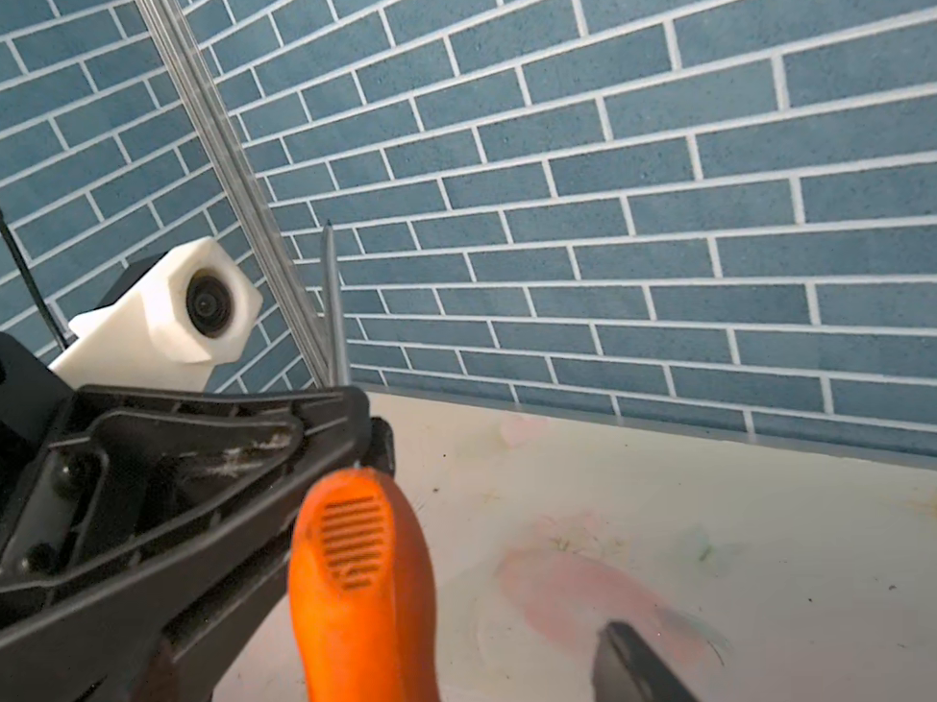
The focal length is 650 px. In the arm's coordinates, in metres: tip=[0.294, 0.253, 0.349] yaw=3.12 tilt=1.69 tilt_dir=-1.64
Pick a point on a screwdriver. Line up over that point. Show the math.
Screwdriver: at (366, 635)
Going straight down, the gripper lands at: (369, 662)
Offset right in the image ≈ 0.002 m
Offset up in the image ≈ -0.001 m
Image right, in the arm's axes = (cos(yaw), sin(yaw)) = (cos(3.12), sin(3.12)) = (-1.000, 0.022)
Image up, in the arm's axes = (-sin(yaw), cos(yaw)) = (-0.022, -1.000)
Move = offset right × image right + offset up × image up = 0.002 × (-1.000, 0.022) + (-0.001) × (-0.022, -1.000) = (-0.002, 0.001) m
New position = tip + move = (0.294, 0.253) + (-0.002, 0.001) = (0.292, 0.254) m
Distance to move = √((-0.002)² + 0.001²) = 0.002 m
Lined up before the move (within 0.02 m)? 0.002 < 0.02, so yes
